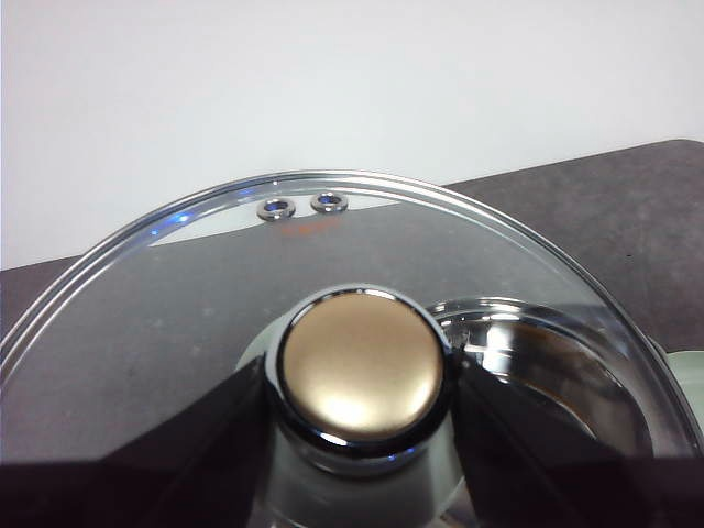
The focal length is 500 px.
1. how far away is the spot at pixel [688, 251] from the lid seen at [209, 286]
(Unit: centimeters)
68.0 cm
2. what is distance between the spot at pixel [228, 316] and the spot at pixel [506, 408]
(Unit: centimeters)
56.9 cm
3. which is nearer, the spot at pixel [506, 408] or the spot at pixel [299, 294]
the spot at pixel [506, 408]
